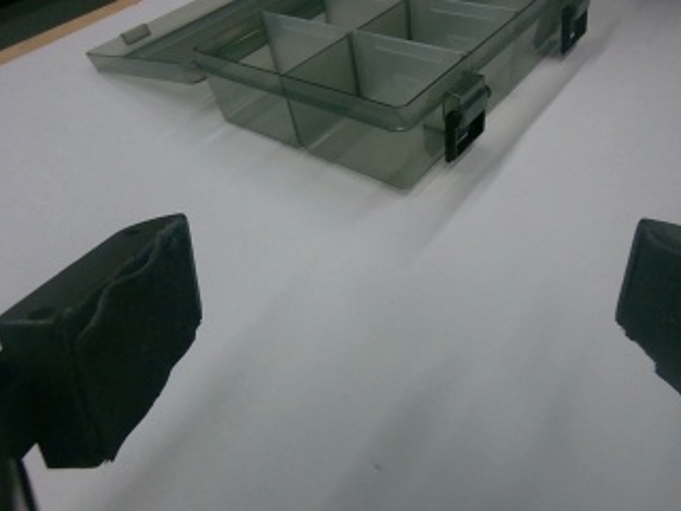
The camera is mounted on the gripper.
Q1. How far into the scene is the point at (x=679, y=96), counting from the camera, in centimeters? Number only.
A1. 21.7

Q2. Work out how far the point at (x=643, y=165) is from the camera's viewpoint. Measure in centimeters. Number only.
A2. 19.0

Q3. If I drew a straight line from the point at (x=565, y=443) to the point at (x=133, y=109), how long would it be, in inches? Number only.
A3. 11.4

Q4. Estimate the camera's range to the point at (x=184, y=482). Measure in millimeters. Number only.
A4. 134

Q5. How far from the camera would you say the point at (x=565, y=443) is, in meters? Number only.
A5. 0.122

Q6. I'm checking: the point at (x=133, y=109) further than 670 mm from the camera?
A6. No.

